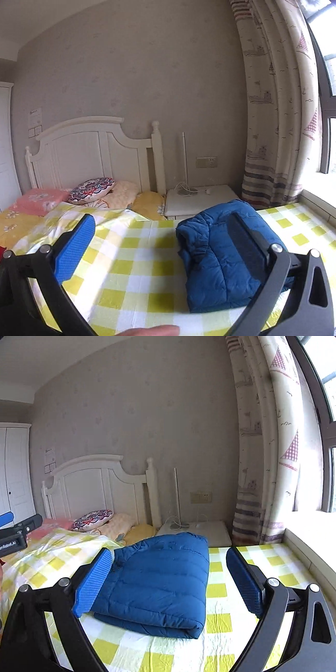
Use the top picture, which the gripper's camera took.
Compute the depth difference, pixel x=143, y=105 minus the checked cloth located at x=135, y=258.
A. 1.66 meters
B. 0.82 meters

B

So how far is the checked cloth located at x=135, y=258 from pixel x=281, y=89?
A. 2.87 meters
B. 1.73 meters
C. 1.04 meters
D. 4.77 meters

C

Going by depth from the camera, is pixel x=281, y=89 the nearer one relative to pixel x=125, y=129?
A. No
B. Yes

B

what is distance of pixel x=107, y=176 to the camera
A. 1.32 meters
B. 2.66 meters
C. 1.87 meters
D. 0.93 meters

A

